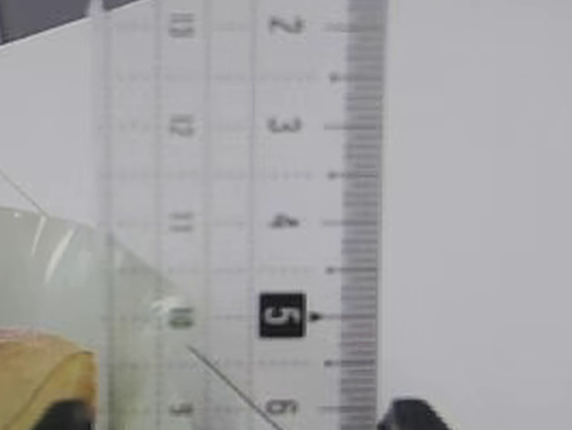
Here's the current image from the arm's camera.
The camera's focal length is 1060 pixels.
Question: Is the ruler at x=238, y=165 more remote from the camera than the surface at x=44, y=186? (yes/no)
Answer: no

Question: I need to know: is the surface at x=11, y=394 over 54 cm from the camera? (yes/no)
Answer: no

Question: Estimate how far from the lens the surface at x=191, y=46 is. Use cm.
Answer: 11.0 cm

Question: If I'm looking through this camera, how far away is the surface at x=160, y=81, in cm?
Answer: 11.1 cm

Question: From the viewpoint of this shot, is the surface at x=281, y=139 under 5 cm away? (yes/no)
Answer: no

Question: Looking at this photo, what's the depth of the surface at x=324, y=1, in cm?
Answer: 10.9 cm

